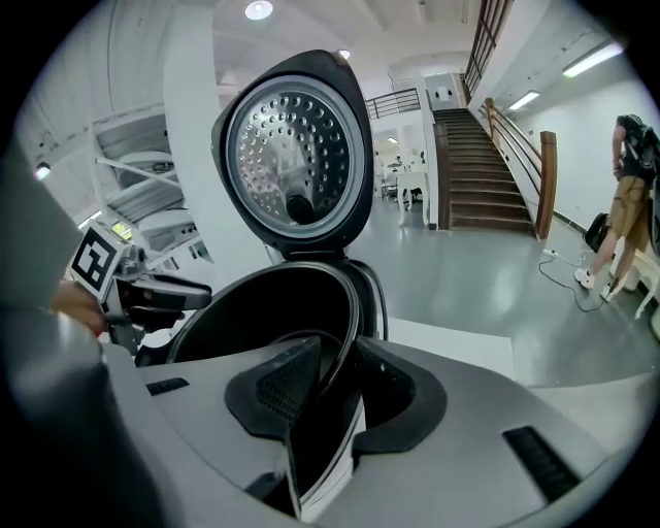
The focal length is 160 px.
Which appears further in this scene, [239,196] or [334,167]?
[239,196]

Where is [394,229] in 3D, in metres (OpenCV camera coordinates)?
(0.864, -0.510, 2.296)

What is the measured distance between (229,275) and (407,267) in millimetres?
1470

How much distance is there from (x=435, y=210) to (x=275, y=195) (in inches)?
82.47

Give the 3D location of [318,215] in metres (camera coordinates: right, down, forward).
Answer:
(-0.030, -0.071, 0.225)

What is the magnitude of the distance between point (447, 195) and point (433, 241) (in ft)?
1.963

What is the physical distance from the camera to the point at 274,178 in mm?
209

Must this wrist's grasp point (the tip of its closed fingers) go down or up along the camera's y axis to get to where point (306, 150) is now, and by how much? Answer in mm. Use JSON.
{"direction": "up", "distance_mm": 195}

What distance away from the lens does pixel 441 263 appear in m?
1.375

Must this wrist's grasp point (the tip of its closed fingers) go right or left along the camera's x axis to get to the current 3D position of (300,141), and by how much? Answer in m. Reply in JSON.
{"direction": "left", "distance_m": 0.041}

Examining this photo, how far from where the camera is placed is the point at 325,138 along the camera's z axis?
0.155 meters

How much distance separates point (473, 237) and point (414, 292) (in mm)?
1211

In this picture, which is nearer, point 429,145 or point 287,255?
point 287,255

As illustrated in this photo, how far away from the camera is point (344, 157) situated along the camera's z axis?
162 mm

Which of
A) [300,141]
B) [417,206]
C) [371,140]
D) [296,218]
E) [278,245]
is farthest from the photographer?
[417,206]

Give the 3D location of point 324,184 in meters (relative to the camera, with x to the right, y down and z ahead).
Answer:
(-0.018, -0.104, 0.192)

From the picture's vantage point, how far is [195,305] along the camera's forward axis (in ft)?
0.498

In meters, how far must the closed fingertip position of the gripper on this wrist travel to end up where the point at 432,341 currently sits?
0.269

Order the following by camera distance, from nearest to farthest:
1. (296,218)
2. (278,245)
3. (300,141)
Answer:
1. (300,141)
2. (296,218)
3. (278,245)

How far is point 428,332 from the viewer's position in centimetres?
28.2

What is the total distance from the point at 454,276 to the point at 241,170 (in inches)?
61.25

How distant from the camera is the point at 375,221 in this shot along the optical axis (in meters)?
2.789

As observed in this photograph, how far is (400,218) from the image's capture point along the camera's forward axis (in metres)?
2.625

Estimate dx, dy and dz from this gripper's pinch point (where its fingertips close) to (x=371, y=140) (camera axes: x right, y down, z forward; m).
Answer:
(0.041, -0.178, 0.027)

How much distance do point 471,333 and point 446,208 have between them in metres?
1.943

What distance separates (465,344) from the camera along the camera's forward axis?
0.229 metres

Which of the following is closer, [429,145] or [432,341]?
[432,341]
